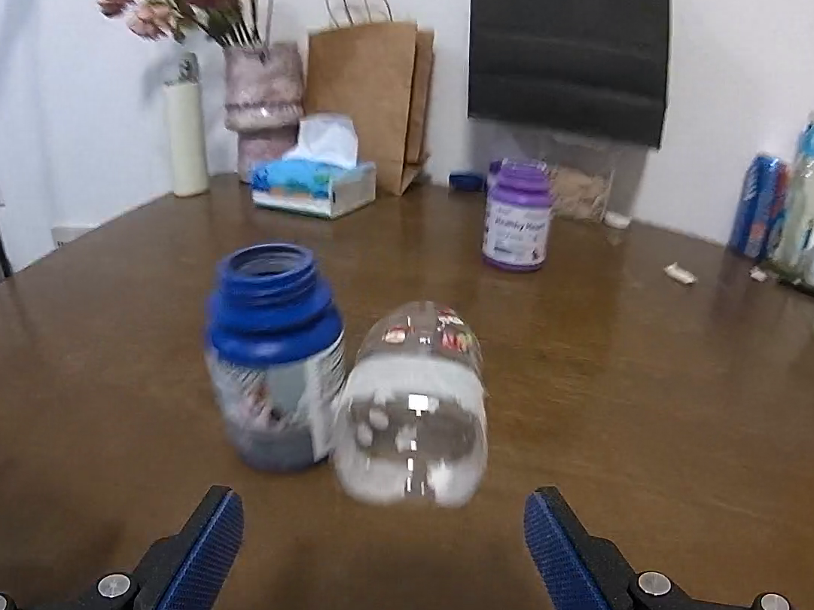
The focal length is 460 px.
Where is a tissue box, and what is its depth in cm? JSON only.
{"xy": [297, 187], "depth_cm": 53.0}
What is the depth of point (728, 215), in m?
0.55
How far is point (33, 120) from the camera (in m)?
0.91
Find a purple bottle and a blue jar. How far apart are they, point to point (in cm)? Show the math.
Purple bottle: at (513, 234), depth: about 39.8 cm
Blue jar: at (275, 329), depth: about 18.2 cm
Gap across the image: about 19.3 cm
Depth gap = 39.8 - 18.2 = 21.6 cm
Straight-line distance = sqrt(gap across the image^2 + depth gap^2) = sqrt(19.3^2 + 21.6^2) = 29.0 cm
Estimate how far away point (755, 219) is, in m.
0.50
